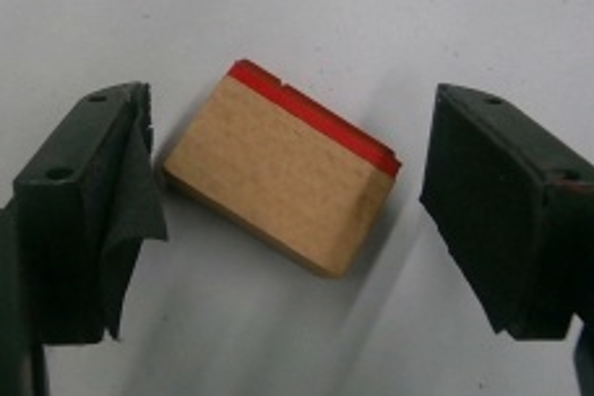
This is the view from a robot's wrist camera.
teleop here, will the small wooden block fit between the pads at 0.012 meters open?

No

How much length does the small wooden block have in m?

0.034

Along the viewing direction, how far away is the small wooden block in m?

0.096

